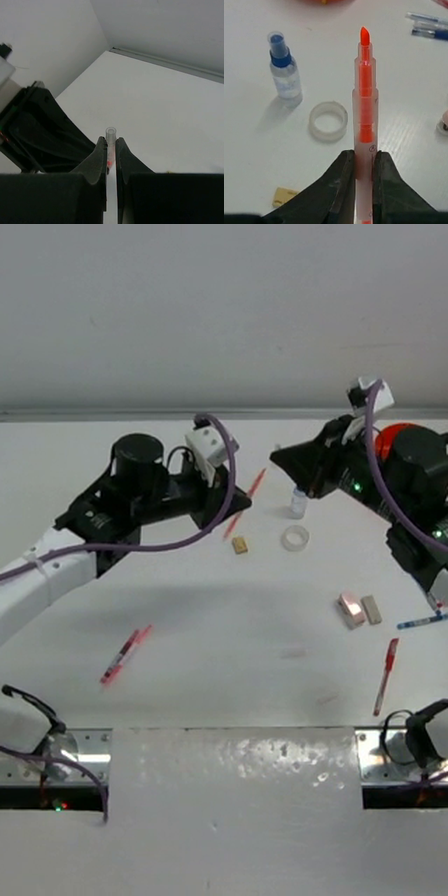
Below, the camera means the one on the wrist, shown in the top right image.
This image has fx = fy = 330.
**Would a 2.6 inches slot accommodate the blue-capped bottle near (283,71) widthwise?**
yes

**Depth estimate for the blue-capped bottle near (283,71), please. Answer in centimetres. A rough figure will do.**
Roughly 38 centimetres from the viewpoint.

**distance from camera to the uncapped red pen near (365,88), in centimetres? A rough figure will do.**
I'd say 12 centimetres.

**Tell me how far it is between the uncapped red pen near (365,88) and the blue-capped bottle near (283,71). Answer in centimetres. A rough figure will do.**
Roughly 28 centimetres.

